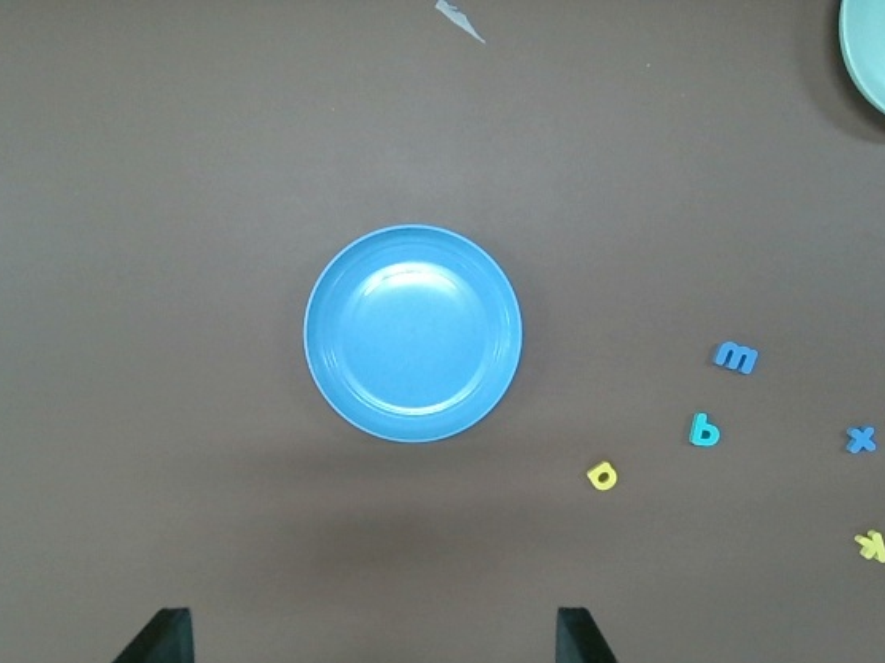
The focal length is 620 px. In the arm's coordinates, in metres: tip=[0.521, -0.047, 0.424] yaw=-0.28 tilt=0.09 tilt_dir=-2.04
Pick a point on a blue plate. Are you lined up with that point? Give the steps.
Blue plate: at (413, 318)
Going straight down, the gripper lands at: (411, 377)
Gap right in the picture ≈ 0.002 m
Gap up in the picture ≈ 0.055 m
Picture right, in the arm's axes = (cos(yaw), sin(yaw)) = (cos(-0.28), sin(-0.28)) = (0.961, -0.276)
Picture up, in the arm's axes = (-sin(yaw), cos(yaw)) = (0.276, 0.961)
Move = gap right × picture right + gap up × picture up = 0.002 × (0.961, -0.276) + 0.055 × (0.276, 0.961) = (0.017, 0.052) m
Goal = tip + move = (0.521, -0.047) + (0.017, 0.052) = (0.538, 0.005) m
Length of the move = √(0.017² + 0.052²) = 0.055 m
Lined up (within 0.02 m)? 0.055 ≥ 0.02, so no
